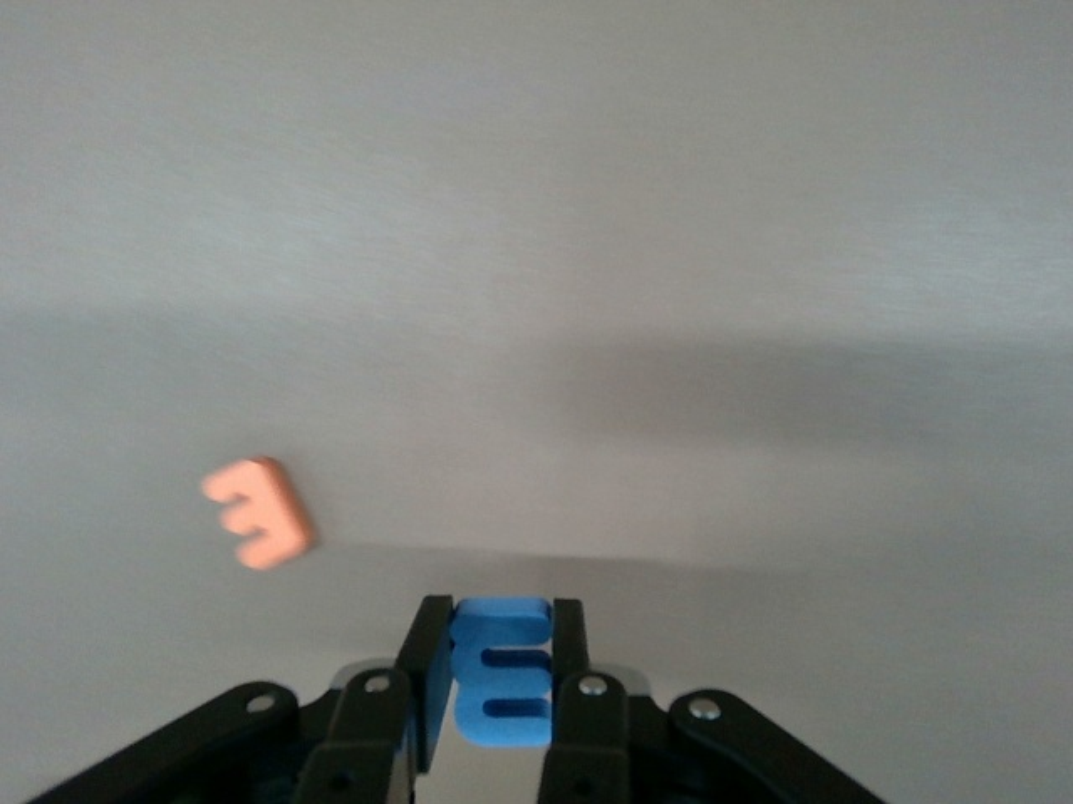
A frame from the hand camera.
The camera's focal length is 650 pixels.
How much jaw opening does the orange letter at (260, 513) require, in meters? About 0.024 m.
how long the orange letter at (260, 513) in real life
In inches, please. Somewhere around 1.3 in.
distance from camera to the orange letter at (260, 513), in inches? 7.8 in.
